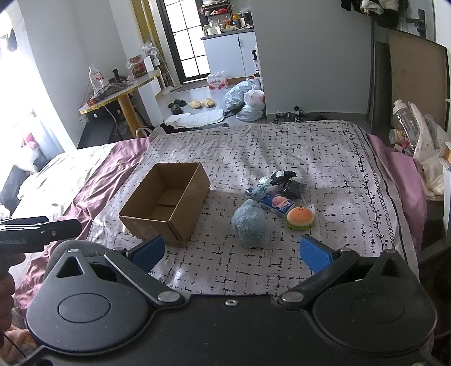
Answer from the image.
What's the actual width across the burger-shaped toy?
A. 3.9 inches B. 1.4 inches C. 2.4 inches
C
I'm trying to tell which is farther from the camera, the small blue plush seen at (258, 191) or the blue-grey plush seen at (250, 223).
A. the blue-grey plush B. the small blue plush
B
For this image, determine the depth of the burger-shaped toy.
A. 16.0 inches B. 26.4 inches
A
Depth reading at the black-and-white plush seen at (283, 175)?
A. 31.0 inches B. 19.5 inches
B
